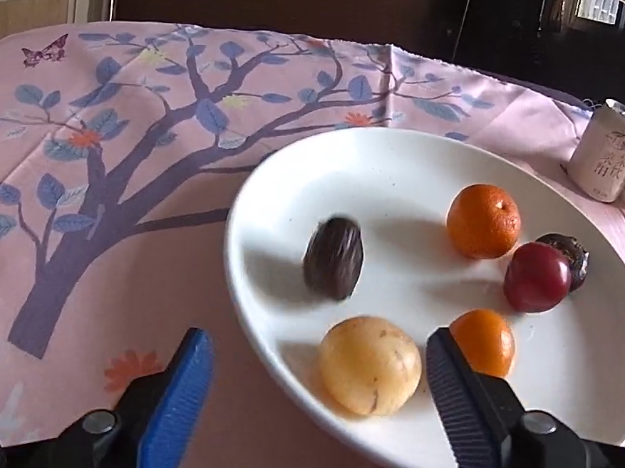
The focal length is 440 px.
Is the red plum or is the yellow fruit at column 370, row 366 the farther one from the camera?
red plum
Is the white oval plate or is the dark brown passion fruit at column 333, row 258 the farther one from the camera?
white oval plate
check: width of the dark brown passion fruit at column 333, row 258 < 50 millimetres? (Y/N)
Y.
